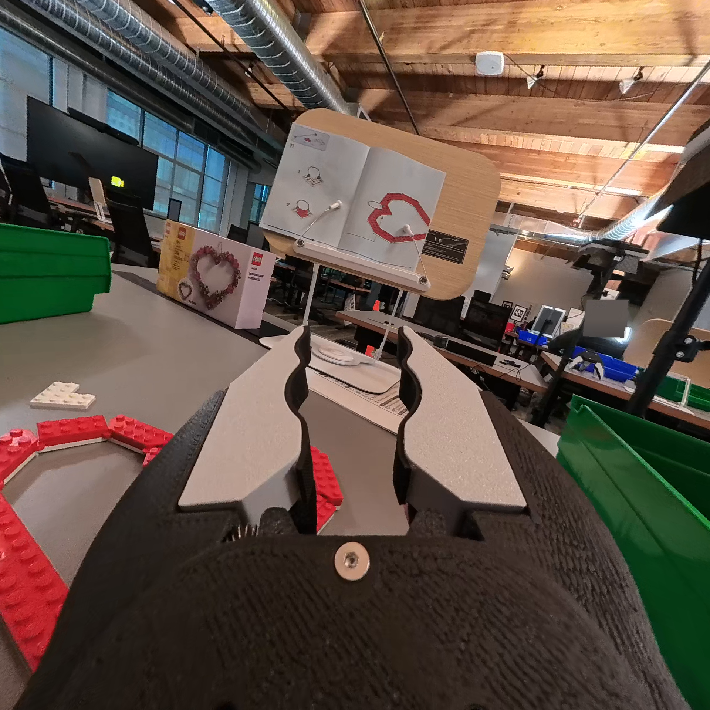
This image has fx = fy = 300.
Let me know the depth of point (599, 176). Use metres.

4.361 m

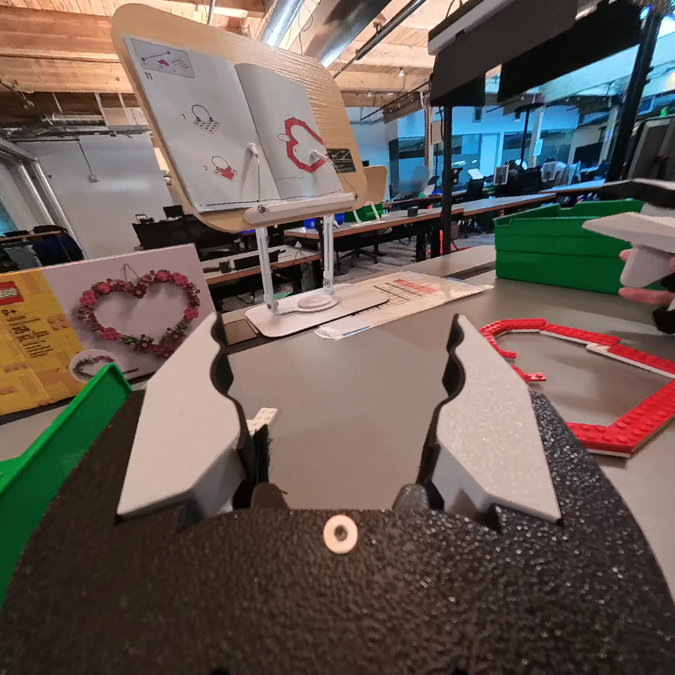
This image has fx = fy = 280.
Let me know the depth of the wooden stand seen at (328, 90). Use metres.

0.475 m

